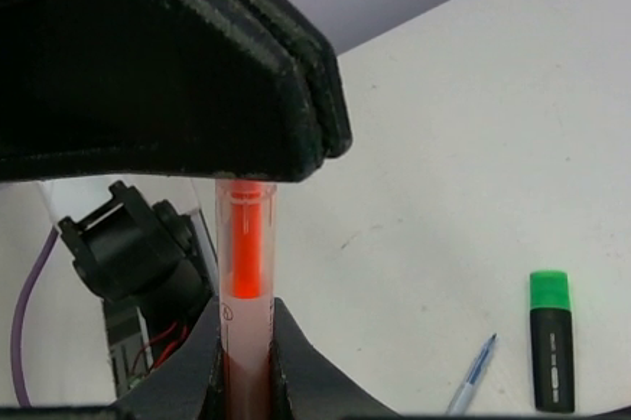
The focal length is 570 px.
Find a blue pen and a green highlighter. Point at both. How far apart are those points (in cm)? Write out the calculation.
Blue pen: at (464, 394), depth ≈ 40.2 cm
Green highlighter: at (550, 303), depth ≈ 40.7 cm
Difference in the image plane ≈ 9.1 cm
Depth difference = 40.7 - 40.2 = 0.5 cm
Total distance = √(difference in the image plane² + depth difference²) = √(9.1² + 0.5²) = 9.1 cm
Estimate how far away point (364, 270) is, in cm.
49.7
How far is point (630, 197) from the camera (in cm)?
45.2
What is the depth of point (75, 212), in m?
0.417
